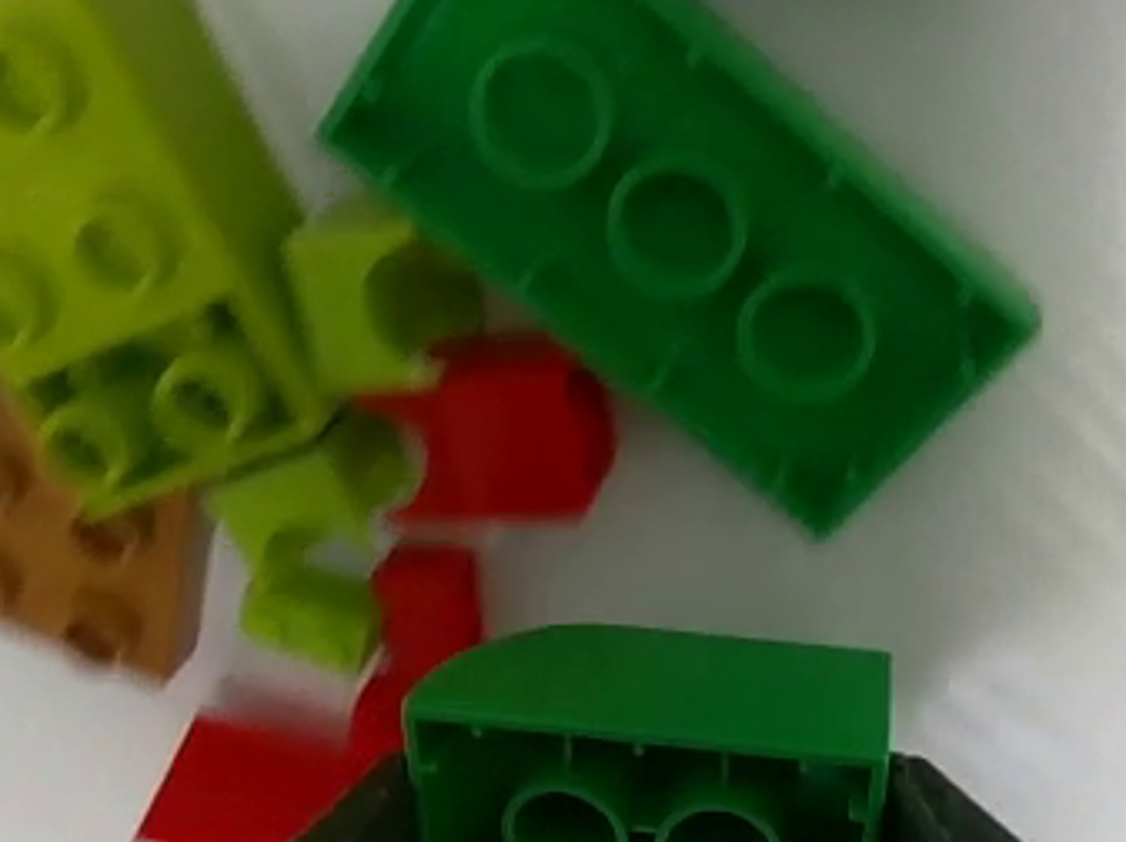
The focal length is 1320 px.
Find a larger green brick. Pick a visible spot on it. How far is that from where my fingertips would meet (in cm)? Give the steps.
Where the fingertips would meet: pixel (654, 778), depth ≈ 14.9 cm
Larger green brick: pixel (563, 118), depth ≈ 12.1 cm
Forward = object depth - fingertip depth = 12.1 - 14.9 = -2.8 cm
Right of the fingertips ≈ -0.8 cm
Down from the fingertips ≈ -6.5 cm
Total distance = √(forward² + right² + down²) = √((-2.8)² + (-0.8)² + (-6.5)²) = 7.1 cm
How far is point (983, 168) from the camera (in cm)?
12.6
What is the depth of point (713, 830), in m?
0.132
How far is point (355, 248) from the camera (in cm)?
12.6
